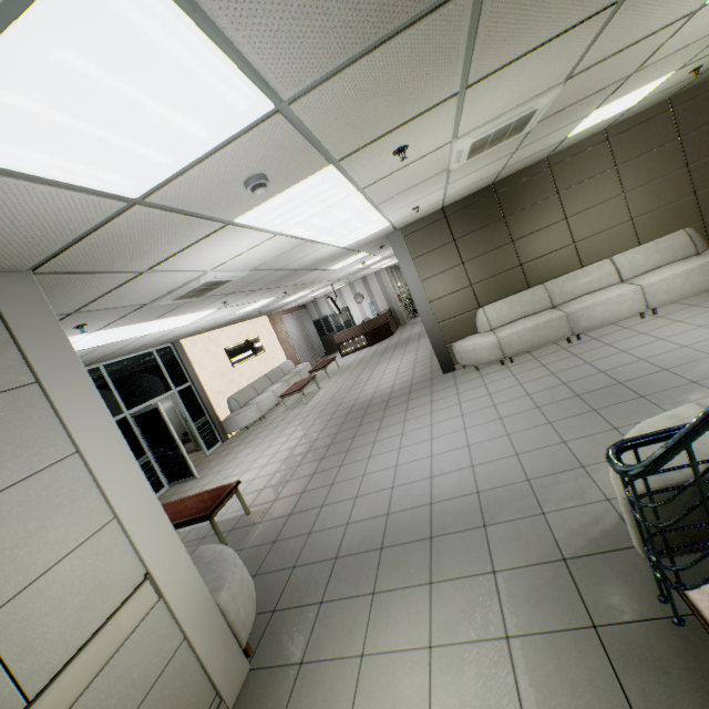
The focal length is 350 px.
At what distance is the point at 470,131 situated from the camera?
3338 mm

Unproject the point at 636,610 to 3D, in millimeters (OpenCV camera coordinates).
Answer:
(1629, 1482, 2049)

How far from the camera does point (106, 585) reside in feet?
6.93

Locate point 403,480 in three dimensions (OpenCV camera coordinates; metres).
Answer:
(0.62, 1.57, 4.43)

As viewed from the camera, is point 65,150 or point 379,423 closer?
point 65,150

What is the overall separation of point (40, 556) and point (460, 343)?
267 inches

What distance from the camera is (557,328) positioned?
6.45 meters

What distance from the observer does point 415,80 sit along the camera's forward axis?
6.73 feet

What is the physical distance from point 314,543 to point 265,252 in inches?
138

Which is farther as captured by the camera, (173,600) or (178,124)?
(173,600)

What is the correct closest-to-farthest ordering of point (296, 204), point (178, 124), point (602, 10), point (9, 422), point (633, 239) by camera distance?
1. point (178, 124)
2. point (9, 422)
3. point (602, 10)
4. point (296, 204)
5. point (633, 239)

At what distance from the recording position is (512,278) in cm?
721

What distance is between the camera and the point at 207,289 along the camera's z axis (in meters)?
4.93

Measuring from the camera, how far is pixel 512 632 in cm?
222

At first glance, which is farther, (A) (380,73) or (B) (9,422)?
(B) (9,422)

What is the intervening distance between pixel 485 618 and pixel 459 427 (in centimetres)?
297

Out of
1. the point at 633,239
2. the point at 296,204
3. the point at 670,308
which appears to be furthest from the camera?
the point at 633,239

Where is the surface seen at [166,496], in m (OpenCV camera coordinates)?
(-4.17, 3.16, 7.87)

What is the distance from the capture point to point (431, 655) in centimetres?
229

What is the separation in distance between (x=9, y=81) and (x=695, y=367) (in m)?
5.95

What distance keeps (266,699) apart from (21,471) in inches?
86.7

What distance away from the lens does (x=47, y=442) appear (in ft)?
6.88

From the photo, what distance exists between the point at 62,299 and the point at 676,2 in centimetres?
526
